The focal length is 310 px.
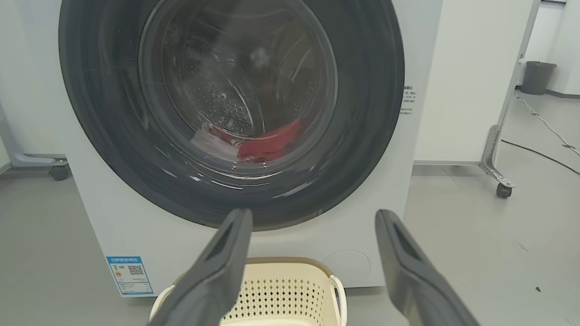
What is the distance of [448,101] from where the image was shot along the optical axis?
1110mm

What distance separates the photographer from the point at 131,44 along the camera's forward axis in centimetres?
47.7

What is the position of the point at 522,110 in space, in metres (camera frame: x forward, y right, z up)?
(2.280, 1.809, 0.413)

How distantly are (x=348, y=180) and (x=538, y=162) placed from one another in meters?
1.448

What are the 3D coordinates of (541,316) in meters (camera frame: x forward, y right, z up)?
(0.611, 0.564, -0.344)

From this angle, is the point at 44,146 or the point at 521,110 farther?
the point at 521,110

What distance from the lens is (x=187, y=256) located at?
61.6 cm

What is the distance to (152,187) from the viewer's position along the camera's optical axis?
1.696 feet

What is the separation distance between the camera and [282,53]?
511 millimetres

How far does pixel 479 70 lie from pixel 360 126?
0.852m

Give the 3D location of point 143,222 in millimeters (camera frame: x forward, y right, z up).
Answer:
(584, -266, -109)

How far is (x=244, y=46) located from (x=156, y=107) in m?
0.171

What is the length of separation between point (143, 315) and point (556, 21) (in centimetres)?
392.6

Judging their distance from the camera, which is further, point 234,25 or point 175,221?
point 175,221

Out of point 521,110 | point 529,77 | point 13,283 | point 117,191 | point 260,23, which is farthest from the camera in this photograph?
point 529,77

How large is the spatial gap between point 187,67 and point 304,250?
39.3cm

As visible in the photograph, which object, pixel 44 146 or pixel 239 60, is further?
pixel 44 146

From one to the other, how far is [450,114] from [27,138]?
155.2 cm

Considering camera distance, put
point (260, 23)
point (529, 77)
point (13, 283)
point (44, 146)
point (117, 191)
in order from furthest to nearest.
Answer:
1. point (529, 77)
2. point (44, 146)
3. point (13, 283)
4. point (117, 191)
5. point (260, 23)

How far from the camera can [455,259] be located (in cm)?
79.5

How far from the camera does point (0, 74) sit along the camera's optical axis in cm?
109.1

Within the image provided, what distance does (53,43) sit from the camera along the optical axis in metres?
0.466

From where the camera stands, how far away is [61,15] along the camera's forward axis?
16.85 inches
